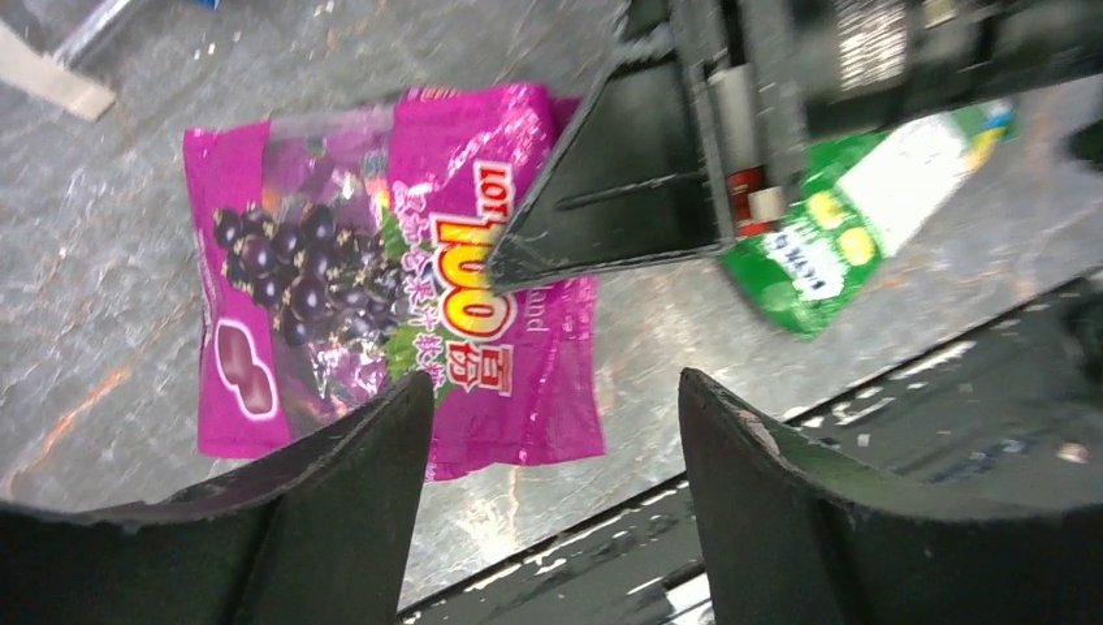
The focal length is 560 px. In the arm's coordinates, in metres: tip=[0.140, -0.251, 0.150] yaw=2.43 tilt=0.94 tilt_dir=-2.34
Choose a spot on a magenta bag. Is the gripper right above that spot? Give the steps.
Magenta bag: pixel (354, 205)
Going straight down, the gripper lands at: (543, 375)
Error right in the picture ≈ -0.066 m
Error up in the picture ≈ 0.060 m
Picture right, in the arm's axes = (cos(yaw), sin(yaw)) = (cos(2.43), sin(2.43)) = (-0.757, 0.653)
Picture up, in the arm's axes = (-sin(yaw), cos(yaw)) = (-0.653, -0.757)
Move = error right · picture right + error up · picture up = -0.066 · (-0.757, 0.653) + 0.060 · (-0.653, -0.757) = (0.011, -0.089) m
New position = tip + move = (0.140, -0.251) + (0.011, -0.089) = (0.151, -0.340) m
Distance to move = √(0.011² + (-0.089)²) = 0.090 m
Lined up (within 0.02 m)? 0.090 ≥ 0.02, so no
